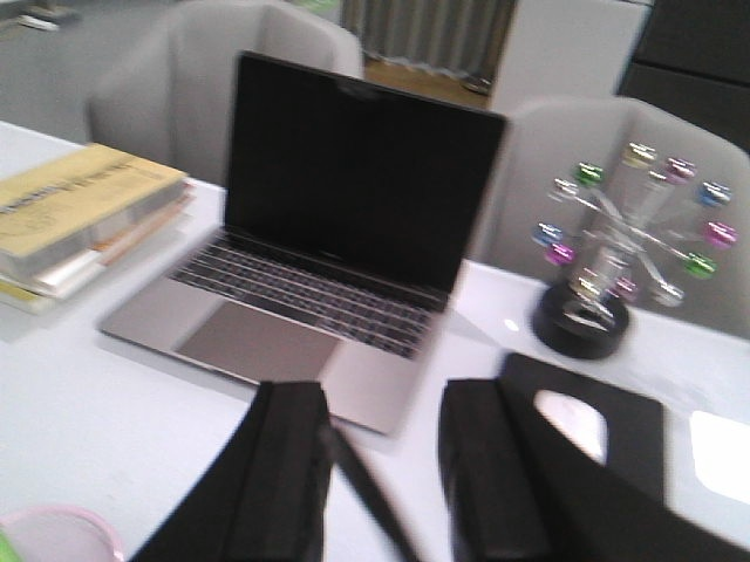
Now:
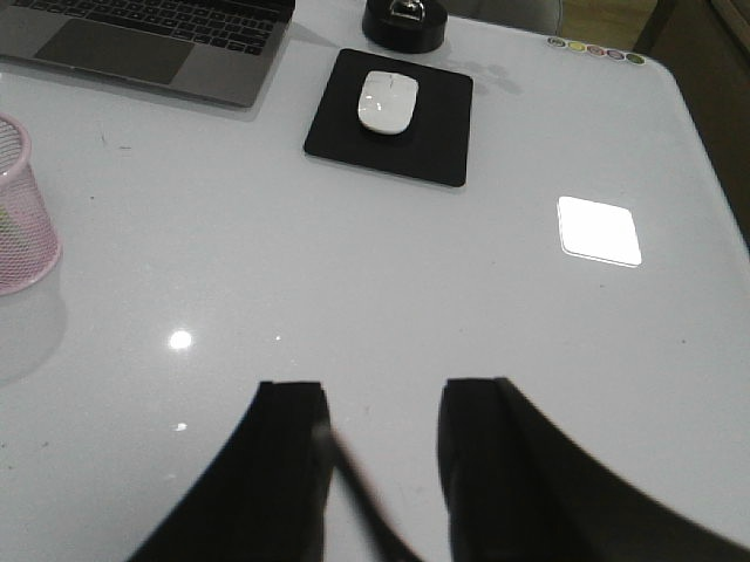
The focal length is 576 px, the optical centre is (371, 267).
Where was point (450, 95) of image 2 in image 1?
[638, 433]
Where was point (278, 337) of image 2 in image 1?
out of view
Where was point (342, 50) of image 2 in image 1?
[509, 356]
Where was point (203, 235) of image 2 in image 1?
out of view
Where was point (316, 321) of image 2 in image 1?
out of view
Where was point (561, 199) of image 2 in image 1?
out of view
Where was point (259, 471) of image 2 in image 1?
on the gripper
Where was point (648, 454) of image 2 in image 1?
out of view
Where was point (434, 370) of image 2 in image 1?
out of view
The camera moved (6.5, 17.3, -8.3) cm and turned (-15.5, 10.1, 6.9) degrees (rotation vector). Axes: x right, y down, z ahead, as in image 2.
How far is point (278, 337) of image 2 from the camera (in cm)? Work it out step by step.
In image 1: out of view, so can't triangulate
Depth ≈ 42.7 cm
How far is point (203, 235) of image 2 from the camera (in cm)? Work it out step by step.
In image 1: out of view, so can't triangulate
Depth ≈ 47.9 cm
